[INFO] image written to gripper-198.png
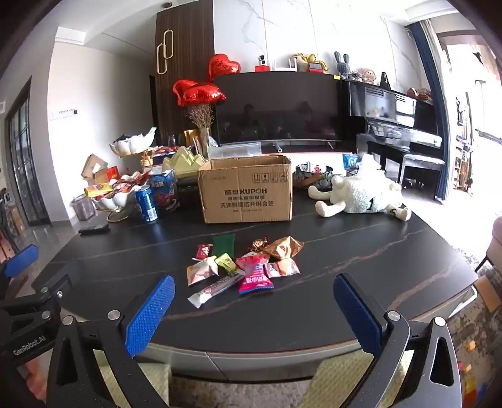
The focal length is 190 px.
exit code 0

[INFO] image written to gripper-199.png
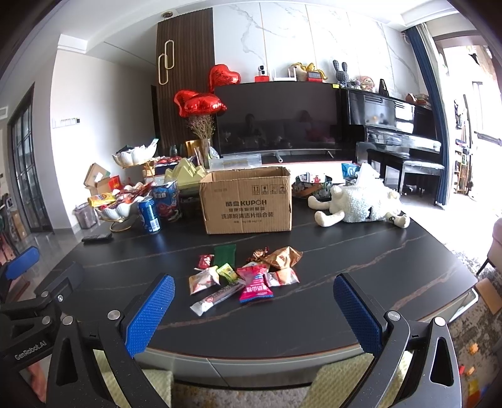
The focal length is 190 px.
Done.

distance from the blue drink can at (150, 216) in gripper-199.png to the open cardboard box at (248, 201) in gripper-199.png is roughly 0.319 m
